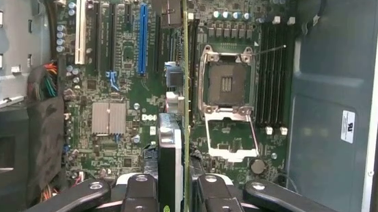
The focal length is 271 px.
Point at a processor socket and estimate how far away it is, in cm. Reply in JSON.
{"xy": [226, 83], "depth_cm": 36.7}
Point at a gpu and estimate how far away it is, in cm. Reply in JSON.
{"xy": [172, 161], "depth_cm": 12.3}
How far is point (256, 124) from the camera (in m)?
0.370
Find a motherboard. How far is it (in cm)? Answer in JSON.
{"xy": [118, 86], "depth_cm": 36.5}
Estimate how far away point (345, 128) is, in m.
0.267
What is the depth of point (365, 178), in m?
0.232
